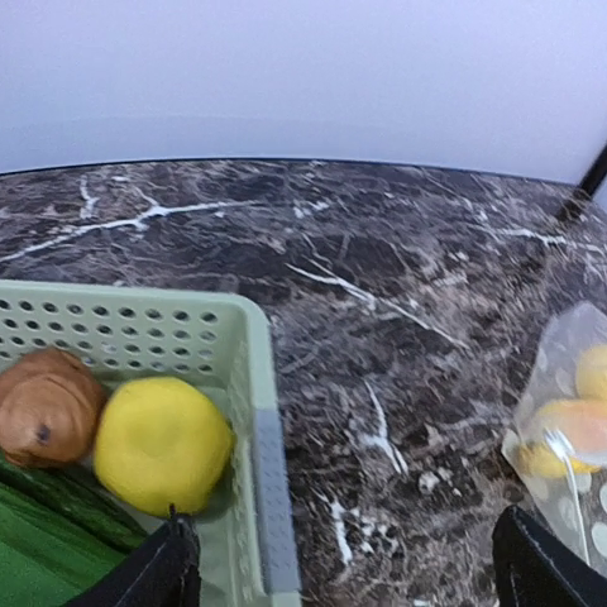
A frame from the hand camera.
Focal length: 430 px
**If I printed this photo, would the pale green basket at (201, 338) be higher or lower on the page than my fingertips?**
The pale green basket at (201, 338) is higher in the photo.

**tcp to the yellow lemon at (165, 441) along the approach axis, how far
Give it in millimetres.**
It's 81 mm.

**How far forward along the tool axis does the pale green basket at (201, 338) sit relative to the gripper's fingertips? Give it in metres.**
Roughly 0.143 m.

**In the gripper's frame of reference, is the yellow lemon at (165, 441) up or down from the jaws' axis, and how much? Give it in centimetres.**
You'd move 4.7 cm down.

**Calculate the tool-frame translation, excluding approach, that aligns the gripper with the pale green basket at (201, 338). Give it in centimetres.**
Move 7.9 cm left and 2.5 cm down.

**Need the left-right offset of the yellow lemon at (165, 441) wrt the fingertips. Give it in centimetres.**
Approximately 8.4 cm left.

